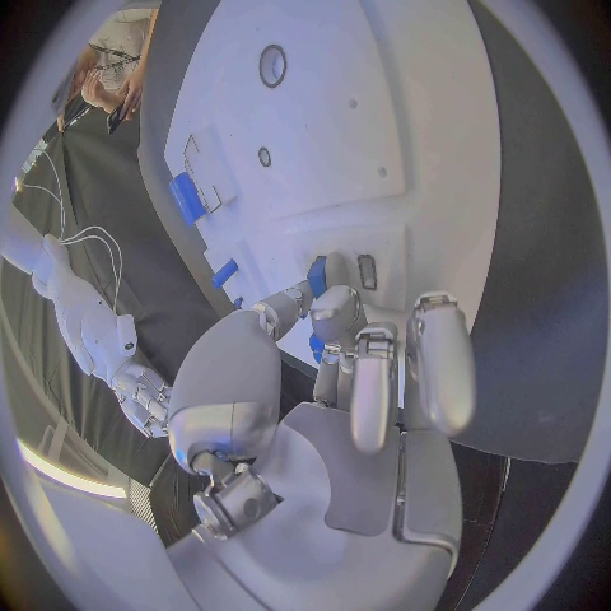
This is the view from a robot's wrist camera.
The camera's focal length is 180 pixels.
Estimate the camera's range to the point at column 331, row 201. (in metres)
0.100 m
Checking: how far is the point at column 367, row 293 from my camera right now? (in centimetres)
12.6 cm
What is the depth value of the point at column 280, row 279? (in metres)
0.198 m
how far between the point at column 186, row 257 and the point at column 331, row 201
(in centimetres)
58.2 cm
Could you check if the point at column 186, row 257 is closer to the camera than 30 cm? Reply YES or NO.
NO
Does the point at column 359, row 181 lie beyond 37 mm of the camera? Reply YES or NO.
YES
